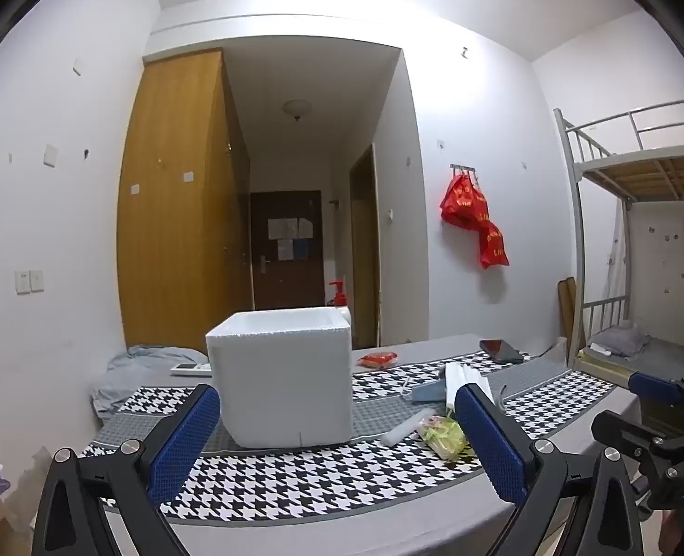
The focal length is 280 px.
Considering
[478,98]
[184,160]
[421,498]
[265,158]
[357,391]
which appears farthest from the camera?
[265,158]

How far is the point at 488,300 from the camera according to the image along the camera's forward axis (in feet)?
5.635

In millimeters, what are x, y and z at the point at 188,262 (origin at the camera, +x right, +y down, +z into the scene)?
(-849, -103, 1417)

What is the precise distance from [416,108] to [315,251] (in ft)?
9.193

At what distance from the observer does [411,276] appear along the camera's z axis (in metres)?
1.824

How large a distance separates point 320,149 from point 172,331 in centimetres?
323.6

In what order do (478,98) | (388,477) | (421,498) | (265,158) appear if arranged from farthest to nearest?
(265,158), (478,98), (388,477), (421,498)

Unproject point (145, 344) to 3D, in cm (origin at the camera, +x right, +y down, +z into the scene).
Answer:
(-117.9, 37.1, 137.1)

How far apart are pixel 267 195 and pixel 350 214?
1.516 meters

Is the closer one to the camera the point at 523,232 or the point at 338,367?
the point at 338,367

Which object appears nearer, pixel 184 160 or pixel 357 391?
pixel 357 391

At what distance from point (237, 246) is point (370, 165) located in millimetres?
1557

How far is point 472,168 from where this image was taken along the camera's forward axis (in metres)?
1.661

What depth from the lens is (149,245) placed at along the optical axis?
53.42 inches

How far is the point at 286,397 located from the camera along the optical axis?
316mm

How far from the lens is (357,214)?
3.093 meters

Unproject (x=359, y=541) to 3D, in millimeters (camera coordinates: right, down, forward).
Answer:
(17, 228, 168)

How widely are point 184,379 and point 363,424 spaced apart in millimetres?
414

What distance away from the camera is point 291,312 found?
0.478 m

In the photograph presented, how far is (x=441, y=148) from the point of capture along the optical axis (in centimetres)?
160.5

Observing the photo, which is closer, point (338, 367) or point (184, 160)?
point (338, 367)

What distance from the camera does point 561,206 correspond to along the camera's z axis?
1.891 metres

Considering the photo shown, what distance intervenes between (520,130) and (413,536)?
8.479 ft
